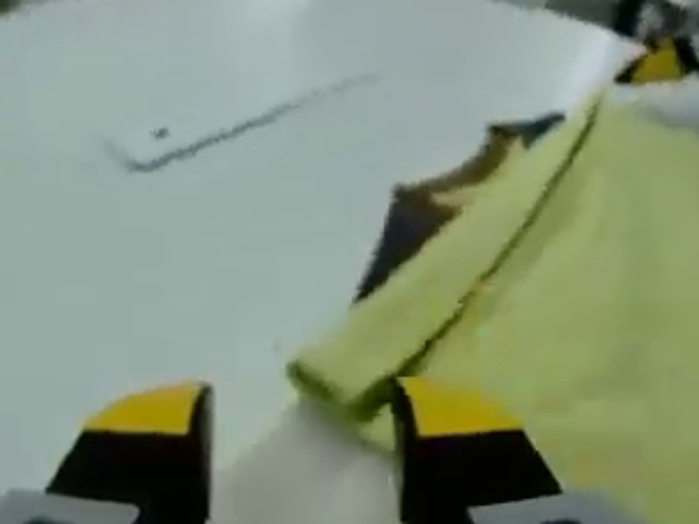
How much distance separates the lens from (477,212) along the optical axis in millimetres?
220

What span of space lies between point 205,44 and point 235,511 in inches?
16.80

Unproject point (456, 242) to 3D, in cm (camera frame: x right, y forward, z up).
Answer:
(4.5, 20.2, 0.7)

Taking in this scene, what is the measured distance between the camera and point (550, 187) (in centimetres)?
25.4

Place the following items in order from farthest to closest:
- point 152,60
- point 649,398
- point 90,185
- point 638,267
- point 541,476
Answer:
1. point 152,60
2. point 90,185
3. point 638,267
4. point 649,398
5. point 541,476

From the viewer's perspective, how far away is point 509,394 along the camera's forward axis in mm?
157

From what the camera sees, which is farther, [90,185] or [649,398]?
[90,185]

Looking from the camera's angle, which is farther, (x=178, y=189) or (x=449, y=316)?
(x=178, y=189)

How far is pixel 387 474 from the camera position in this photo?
0.142 m

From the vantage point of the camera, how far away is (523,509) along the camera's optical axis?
0.072 m

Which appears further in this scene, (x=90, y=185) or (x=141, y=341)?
(x=90, y=185)

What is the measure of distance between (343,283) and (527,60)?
0.388 meters

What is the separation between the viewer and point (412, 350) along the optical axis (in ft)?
0.529

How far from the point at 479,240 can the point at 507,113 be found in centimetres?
18.7

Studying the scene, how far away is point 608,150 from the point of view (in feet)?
0.980

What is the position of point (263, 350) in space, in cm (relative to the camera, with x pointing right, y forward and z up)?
(-3.1, 17.5, -3.3)

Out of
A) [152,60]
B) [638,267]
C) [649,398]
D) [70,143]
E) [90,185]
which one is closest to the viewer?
[649,398]

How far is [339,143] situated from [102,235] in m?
0.151

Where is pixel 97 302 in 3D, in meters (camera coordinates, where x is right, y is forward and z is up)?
(-0.102, 0.182, -0.020)

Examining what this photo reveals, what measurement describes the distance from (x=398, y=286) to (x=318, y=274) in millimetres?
42

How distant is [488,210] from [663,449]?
13.4 cm

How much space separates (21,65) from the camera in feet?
1.241

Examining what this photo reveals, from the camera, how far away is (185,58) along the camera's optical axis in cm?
39.4
